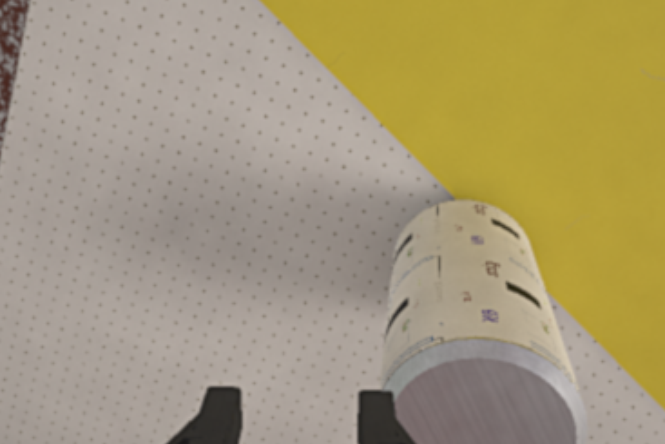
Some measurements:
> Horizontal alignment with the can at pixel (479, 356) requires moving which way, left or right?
Looks like right.
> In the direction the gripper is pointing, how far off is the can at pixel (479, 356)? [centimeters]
About 2.6 cm along the axis.
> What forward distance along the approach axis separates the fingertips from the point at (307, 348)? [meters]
Estimated 0.162 m.
